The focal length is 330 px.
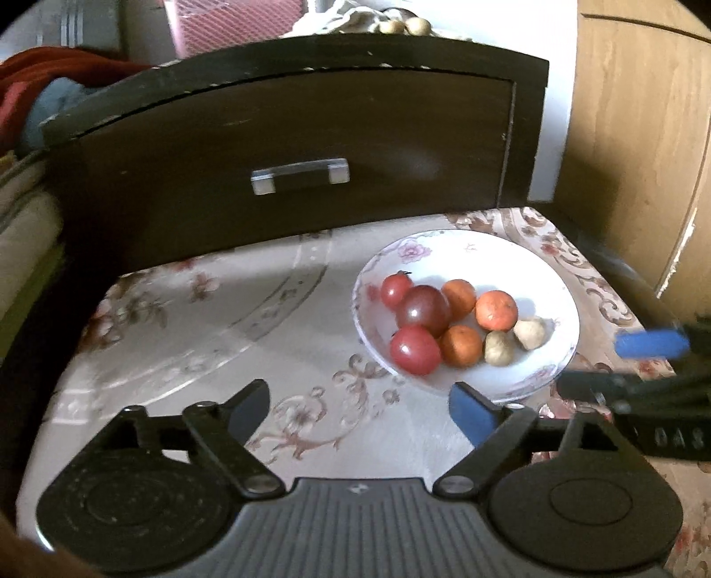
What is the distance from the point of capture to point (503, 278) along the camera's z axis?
0.944 ft

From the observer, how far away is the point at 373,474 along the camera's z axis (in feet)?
0.62

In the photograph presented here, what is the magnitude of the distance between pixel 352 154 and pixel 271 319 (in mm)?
176

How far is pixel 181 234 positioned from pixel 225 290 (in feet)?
0.28

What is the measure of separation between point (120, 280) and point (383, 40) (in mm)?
380

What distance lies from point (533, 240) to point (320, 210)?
0.816ft

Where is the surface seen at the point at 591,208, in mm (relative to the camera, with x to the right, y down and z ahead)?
(617, -262, 684)

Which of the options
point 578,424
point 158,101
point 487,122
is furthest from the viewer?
point 487,122

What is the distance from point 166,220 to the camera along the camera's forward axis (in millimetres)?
300

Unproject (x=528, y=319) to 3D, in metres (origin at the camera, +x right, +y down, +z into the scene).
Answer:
(0.133, 0.008, 0.234)

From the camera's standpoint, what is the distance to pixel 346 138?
0.29 metres

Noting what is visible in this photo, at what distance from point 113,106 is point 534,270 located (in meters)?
0.43

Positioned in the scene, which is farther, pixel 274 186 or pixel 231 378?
pixel 274 186

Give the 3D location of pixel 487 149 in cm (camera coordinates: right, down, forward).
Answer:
(14.3, -17.5, 31.6)

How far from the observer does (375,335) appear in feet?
0.78

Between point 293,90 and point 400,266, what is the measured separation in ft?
0.63

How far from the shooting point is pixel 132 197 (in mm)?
273

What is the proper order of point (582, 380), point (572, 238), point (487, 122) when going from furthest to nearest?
1. point (572, 238)
2. point (487, 122)
3. point (582, 380)

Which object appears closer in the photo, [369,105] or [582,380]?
[582,380]

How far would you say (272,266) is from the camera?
327 millimetres

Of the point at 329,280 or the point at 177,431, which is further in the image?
the point at 329,280

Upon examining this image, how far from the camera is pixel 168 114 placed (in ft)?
0.75

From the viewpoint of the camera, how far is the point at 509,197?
360 mm
